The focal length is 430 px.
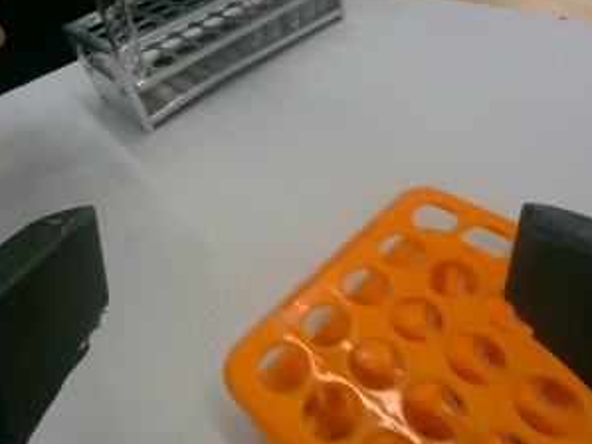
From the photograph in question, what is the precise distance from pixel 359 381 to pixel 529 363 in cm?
5.3

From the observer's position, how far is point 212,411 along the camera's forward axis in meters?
0.190

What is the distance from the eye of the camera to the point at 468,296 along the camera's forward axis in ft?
0.515

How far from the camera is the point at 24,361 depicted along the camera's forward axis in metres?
0.063

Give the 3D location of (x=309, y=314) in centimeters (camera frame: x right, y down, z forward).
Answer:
(0.5, 3.4, 16.1)

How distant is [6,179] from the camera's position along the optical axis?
34.8 cm

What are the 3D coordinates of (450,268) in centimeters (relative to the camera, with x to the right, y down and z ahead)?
(5.9, 1.8, 16.8)

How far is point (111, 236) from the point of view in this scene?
0.280m

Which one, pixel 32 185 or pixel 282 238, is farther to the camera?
pixel 32 185

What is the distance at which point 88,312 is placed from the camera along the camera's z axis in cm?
7.9

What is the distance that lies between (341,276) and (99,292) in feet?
0.341

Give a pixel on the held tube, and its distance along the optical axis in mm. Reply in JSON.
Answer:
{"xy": [117, 22], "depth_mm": 331}

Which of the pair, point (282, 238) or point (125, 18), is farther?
point (125, 18)

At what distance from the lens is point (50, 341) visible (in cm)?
6.9

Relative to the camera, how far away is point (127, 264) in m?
0.261

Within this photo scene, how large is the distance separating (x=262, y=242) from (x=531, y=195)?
155 millimetres

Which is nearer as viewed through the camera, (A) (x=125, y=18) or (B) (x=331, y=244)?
(B) (x=331, y=244)

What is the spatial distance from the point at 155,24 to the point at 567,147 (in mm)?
305
